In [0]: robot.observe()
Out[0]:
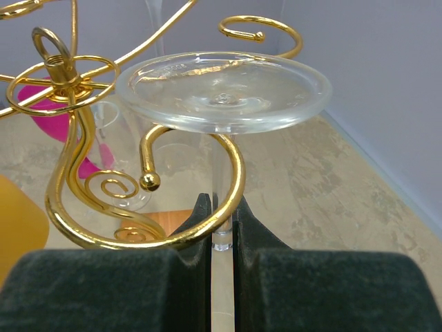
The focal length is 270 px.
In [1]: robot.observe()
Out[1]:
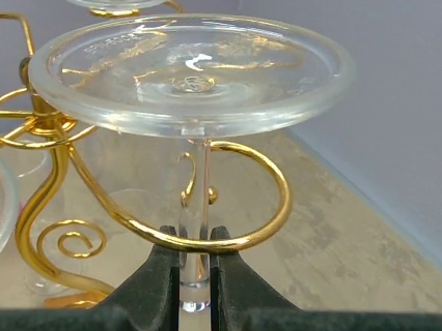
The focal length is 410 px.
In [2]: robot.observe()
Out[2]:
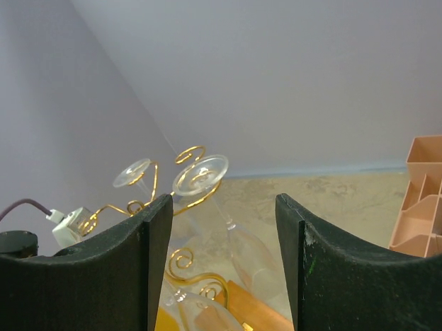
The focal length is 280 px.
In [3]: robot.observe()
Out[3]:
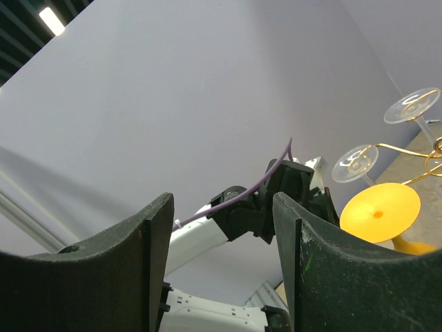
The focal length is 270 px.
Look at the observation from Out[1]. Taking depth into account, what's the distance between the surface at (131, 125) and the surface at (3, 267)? approx 19.4 in
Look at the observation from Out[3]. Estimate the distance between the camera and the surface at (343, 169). Close to 14.7 in.
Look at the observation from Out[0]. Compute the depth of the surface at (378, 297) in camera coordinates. I'd say 1.2 in.
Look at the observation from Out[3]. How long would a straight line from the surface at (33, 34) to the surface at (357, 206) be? approx 126.1 in
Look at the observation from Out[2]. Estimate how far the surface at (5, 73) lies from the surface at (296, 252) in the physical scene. About 34.9 in apart.
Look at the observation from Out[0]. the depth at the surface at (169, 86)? Roughly 3.9 in.
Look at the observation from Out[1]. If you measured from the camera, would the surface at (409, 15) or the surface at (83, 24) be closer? The surface at (409, 15).
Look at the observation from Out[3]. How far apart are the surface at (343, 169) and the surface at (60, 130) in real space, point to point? It's about 27.6 in.
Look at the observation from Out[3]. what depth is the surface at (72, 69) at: The surface at (72, 69) sits about 27.7 in away.
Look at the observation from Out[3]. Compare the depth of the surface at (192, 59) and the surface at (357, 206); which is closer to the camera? It looks like the surface at (357, 206) is nearer.
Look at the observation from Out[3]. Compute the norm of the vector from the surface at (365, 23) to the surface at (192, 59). Approximately 20.5 in.
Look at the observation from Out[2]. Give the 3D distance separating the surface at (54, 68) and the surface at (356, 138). ~32.9 in
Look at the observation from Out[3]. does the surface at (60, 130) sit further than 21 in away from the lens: Yes.
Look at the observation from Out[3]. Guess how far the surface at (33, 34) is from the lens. I'd estimate 98.0 in.
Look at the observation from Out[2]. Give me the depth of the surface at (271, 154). That's 33.0 in.
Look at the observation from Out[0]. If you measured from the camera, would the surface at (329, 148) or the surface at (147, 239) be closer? The surface at (147, 239) is closer to the camera.
